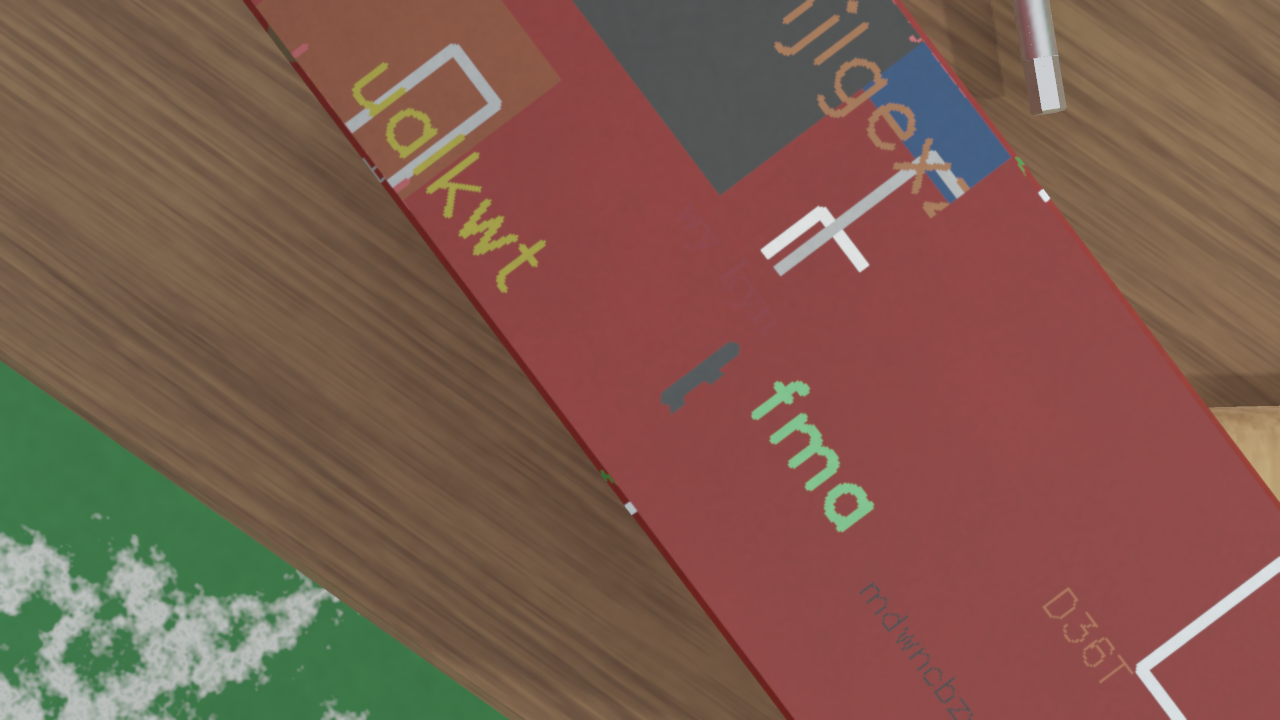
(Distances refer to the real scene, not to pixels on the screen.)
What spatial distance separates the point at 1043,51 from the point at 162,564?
0.718 metres

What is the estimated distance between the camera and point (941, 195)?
315mm

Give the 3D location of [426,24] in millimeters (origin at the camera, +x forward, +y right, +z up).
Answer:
(315, -24, 38)

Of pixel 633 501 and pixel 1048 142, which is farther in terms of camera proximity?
pixel 1048 142

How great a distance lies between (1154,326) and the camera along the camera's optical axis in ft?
1.703

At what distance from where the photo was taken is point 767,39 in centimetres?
31.5

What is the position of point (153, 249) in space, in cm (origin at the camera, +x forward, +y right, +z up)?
(51.9, -9.1, 2.1)

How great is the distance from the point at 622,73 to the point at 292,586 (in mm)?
861

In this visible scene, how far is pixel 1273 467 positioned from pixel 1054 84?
7.9 centimetres

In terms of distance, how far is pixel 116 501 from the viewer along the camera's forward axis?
1154 millimetres

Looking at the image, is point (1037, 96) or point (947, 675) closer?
point (947, 675)

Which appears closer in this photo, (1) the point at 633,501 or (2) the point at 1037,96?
(1) the point at 633,501

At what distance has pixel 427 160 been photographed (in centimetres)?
31.5

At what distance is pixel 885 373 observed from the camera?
0.315 metres

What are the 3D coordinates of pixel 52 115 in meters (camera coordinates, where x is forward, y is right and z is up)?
(0.519, -0.110, 0.046)

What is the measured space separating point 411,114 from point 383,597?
0.218 metres

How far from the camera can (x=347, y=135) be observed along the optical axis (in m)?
0.315

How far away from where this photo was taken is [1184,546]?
31.5cm

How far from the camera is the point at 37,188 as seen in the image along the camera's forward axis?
0.519m

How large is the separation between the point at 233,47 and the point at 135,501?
0.659 meters

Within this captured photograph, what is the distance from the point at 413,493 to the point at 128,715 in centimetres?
66.9
